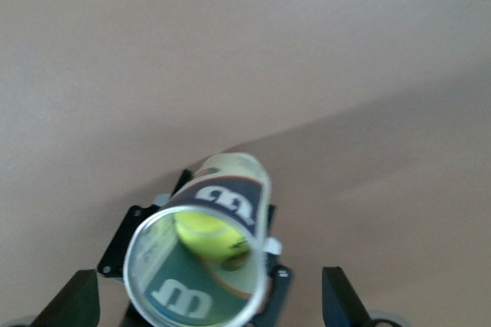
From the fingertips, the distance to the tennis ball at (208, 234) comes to 93 mm.
